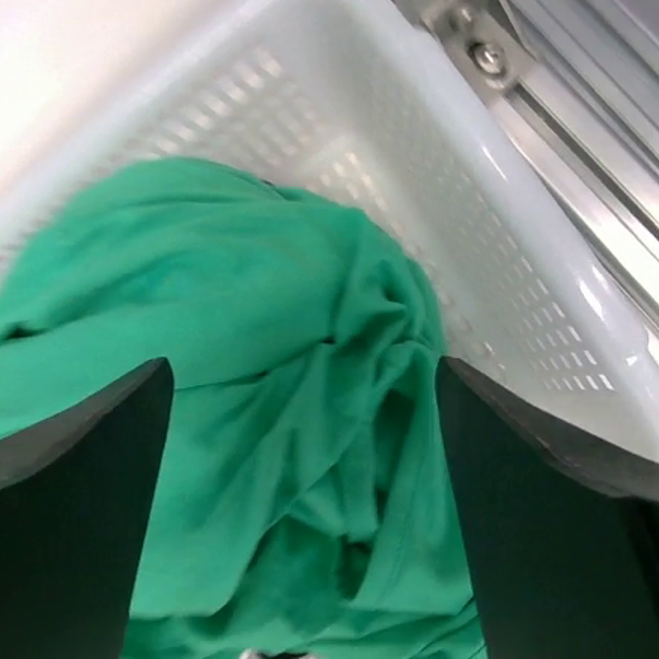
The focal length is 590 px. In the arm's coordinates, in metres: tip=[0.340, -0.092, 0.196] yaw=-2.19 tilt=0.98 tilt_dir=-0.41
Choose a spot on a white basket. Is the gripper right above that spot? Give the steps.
White basket: at (310, 88)
Spot straight below the gripper: (362, 365)
Gap right in the image ≈ -0.039 m
Gap up in the image ≈ 0.137 m
Image right, in the arm's axes = (cos(yaw), sin(yaw)) = (cos(-2.19), sin(-2.19)) = (-0.580, -0.814)
Image up, in the arm's axes = (-sin(yaw), cos(yaw)) = (0.814, -0.580)
Move = gap right × image right + gap up × image up = -0.039 × (-0.580, -0.814) + 0.137 × (0.814, -0.580) = (0.134, -0.048) m
Goal = tip + move = (0.340, -0.092) + (0.134, -0.048) = (0.474, -0.140) m
Distance to move = √(0.134² + (-0.048)²) = 0.142 m
Lined up (within 0.02 m)? 0.142 ≥ 0.02, so no
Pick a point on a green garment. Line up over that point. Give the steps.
Green garment: at (303, 530)
Spot straight below the gripper: (362, 365)
Gap right in the image ≈ -0.022 m
Gap up in the image ≈ -0.060 m
Image right, in the arm's axes = (cos(yaw), sin(yaw)) = (cos(-2.19), sin(-2.19)) = (-0.580, -0.814)
Image up, in the arm's axes = (-sin(yaw), cos(yaw)) = (0.814, -0.580)
Move = gap right × image right + gap up × image up = -0.022 × (-0.580, -0.814) + (-0.060) × (0.814, -0.580) = (-0.036, 0.053) m
Goal = tip + move = (0.340, -0.092) + (-0.036, 0.053) = (0.304, -0.039) m
Distance to move = √((-0.036)² + 0.053²) = 0.064 m
Lined up before moving (within 0.02 m)? 0.064 ≥ 0.02, so no
